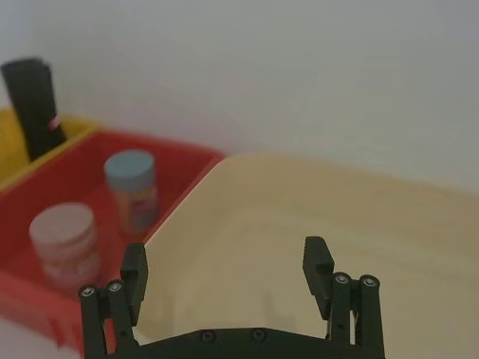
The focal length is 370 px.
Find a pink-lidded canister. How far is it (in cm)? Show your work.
Position in the image: (64, 231)
Opposite edges: (39, 257), (96, 237)
Span in pixels = √((96 - 39)² + (257 - 237)²) = 60 px
True span ≈ 4.6 cm
Distance = focal length · true span / span in pixels = 370 · 4.6 / 60 = 28.4 cm
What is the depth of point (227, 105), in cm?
41.4
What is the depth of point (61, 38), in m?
0.468
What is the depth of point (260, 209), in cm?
42.4
